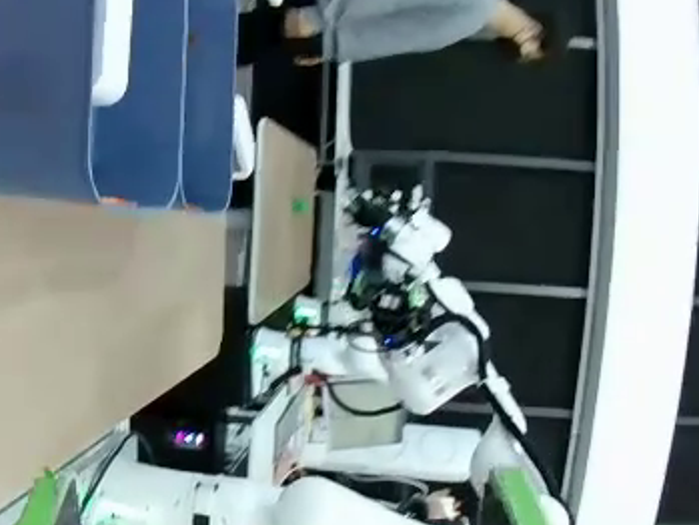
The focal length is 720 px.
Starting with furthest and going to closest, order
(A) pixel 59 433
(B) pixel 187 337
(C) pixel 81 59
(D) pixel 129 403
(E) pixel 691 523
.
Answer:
1. (E) pixel 691 523
2. (B) pixel 187 337
3. (D) pixel 129 403
4. (A) pixel 59 433
5. (C) pixel 81 59

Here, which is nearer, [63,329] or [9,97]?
[9,97]

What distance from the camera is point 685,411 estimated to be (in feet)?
13.478

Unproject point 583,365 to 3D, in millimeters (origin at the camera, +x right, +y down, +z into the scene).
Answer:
(1487, 626, 4373)

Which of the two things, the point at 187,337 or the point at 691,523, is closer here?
the point at 187,337

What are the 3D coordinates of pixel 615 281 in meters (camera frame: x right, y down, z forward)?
(1.621, 0.096, 4.199)

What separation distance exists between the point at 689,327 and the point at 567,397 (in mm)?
899

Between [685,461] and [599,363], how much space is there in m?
0.857

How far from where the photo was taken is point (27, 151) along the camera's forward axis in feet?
1.484

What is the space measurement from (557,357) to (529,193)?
1047mm

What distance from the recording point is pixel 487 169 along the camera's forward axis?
178.02 inches

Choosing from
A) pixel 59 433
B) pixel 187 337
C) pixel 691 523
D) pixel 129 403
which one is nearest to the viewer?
pixel 59 433

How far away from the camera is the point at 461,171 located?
14.929 feet

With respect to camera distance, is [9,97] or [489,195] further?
[489,195]

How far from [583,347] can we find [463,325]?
3.336m

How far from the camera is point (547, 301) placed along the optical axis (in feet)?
14.665

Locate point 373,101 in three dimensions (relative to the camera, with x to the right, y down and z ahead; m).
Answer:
(0.166, -1.037, 4.578)

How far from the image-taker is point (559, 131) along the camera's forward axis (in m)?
4.415

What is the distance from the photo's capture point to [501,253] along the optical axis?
4.521 metres

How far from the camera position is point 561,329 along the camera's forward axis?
14.612 feet

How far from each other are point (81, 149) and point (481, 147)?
13.871 feet

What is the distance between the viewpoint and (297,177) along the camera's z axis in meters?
2.670

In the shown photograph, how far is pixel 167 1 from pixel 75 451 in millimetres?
439
